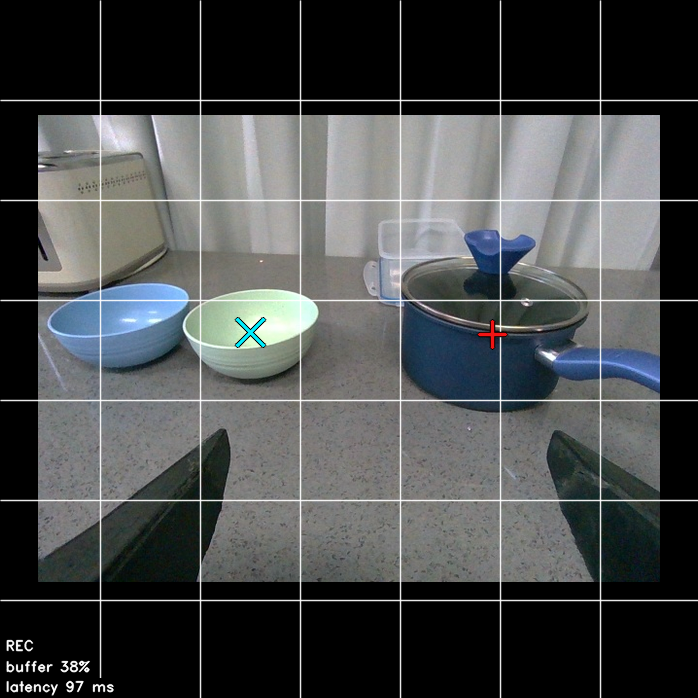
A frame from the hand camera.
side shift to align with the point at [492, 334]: 10cm right
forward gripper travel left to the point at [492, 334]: 19cm
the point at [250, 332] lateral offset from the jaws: 12cm left
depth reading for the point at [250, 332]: 44cm
